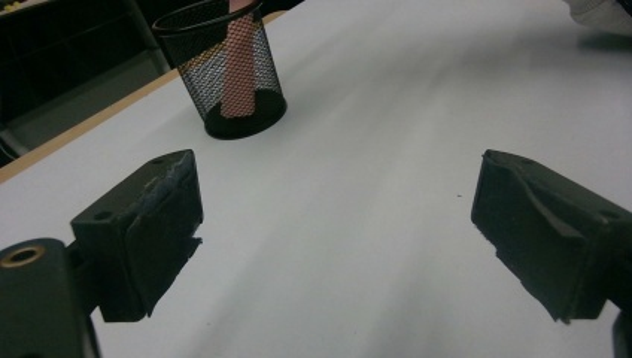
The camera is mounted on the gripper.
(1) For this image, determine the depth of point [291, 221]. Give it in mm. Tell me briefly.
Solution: Approximately 205 mm.
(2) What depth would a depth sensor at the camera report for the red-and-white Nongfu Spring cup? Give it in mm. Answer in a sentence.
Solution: This photo doesn't show any red-and-white Nongfu Spring cup.
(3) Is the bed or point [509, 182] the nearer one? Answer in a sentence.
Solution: There isn't a bed in this view.
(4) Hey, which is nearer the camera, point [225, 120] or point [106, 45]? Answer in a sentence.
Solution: That would be point [225, 120].
